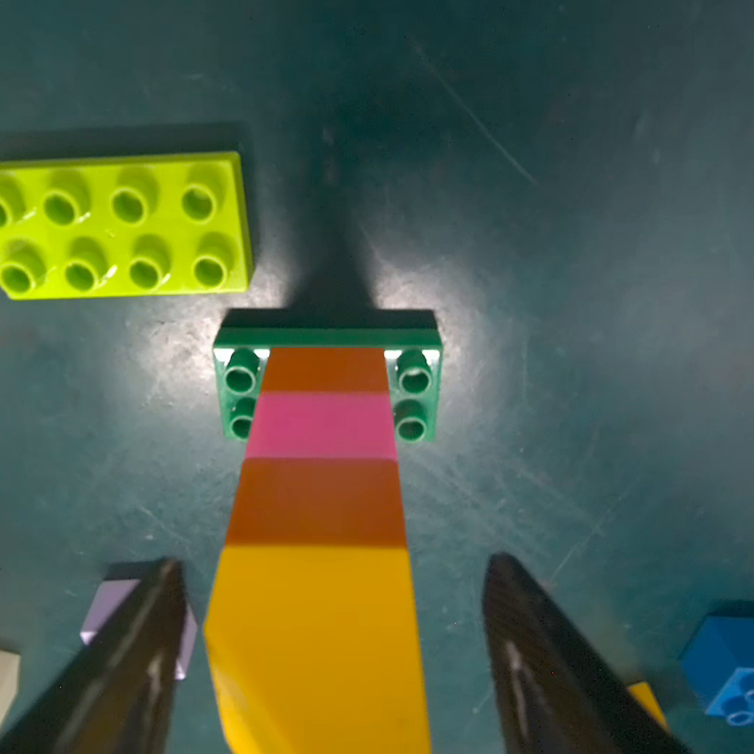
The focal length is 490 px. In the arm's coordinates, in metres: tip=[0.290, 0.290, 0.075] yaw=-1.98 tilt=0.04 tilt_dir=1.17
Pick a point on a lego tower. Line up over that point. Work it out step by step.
Lego tower: pixel (316, 486)
Where the gripper would land: (332, 388)
Gap right in the image ≈ -0.002 m
Gap up in the image ≈ 0.021 m (measured parallel to the ground, though from here the point appears below the landing spot)
Image right, in the arm's axes = (cos(yaw), sin(yaw)) = (cos(-1.98), sin(-1.98)) = (-0.398, -0.917)
Image up, in the arm's axes = (-sin(yaw), cos(yaw)) = (0.917, -0.398)
Move = gap right · image right + gap up · image up = -0.002 · (-0.398, -0.917) + 0.021 · (0.917, -0.398) = (0.020, -0.007) m
Goal = tip + move = (0.290, 0.290) + (0.020, -0.007) = (0.310, 0.283) m
Distance to move = √(0.020² + (-0.007)²) = 0.021 m
Already lined up (within 0.02 m)? 0.021 ≥ 0.02, so no
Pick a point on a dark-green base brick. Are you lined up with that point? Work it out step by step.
Dark-green base brick: pixel (240, 374)
Where the gripper would land: (332, 388)
Gap right in the image ≈ -0.026 m
Gap up in the image ≈ 0.010 m
Image right, in the arm's axes = (cos(yaw), sin(yaw)) = (cos(-1.98), sin(-1.98)) = (-0.398, -0.917)
Image up, in the arm's axes = (-sin(yaw), cos(yaw)) = (0.917, -0.398)
Move = gap right · image right + gap up · image up = -0.026 · (-0.398, -0.917) + 0.010 · (0.917, -0.398) = (0.020, 0.020) m
Goal = tip + move = (0.290, 0.290) + (0.020, 0.020) = (0.310, 0.310) m
Distance to move = √(0.020² + 0.020²) = 0.028 m
Lined up (within 0.02 m)? 0.028 ≥ 0.02, so no
